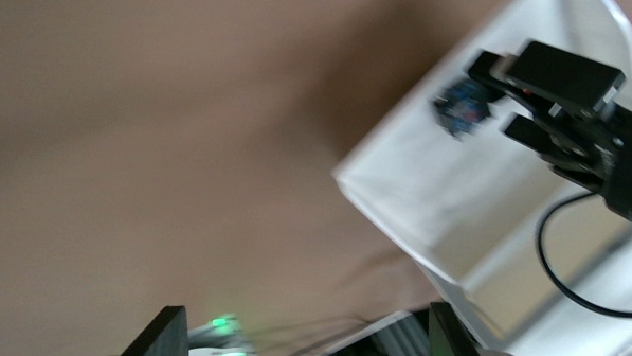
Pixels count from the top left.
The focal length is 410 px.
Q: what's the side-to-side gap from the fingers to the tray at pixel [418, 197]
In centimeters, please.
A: right by 9.9 centimetres
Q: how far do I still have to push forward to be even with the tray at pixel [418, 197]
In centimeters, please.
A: 28.5 centimetres
